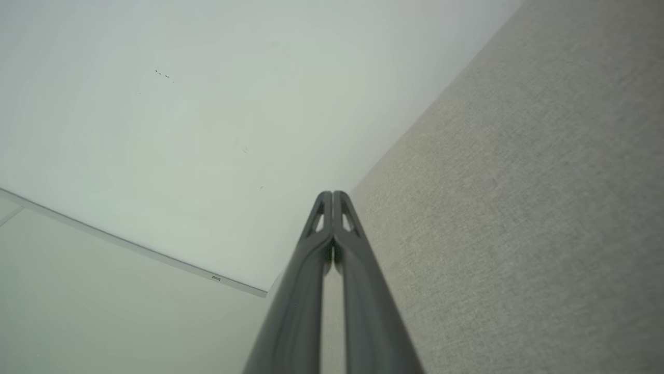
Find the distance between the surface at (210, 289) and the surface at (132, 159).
They're about 68.1 centimetres apart.
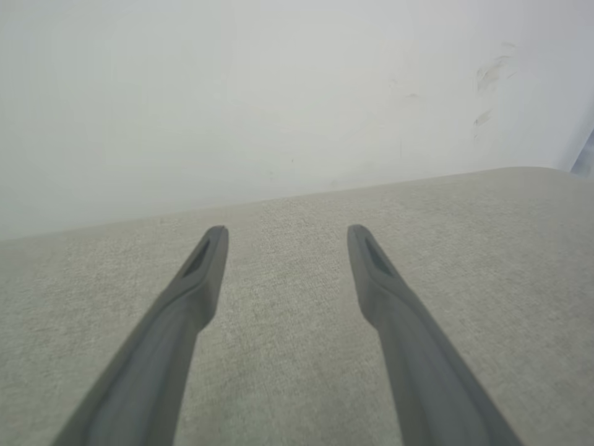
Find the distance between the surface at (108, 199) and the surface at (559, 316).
They're about 53.1 centimetres apart.
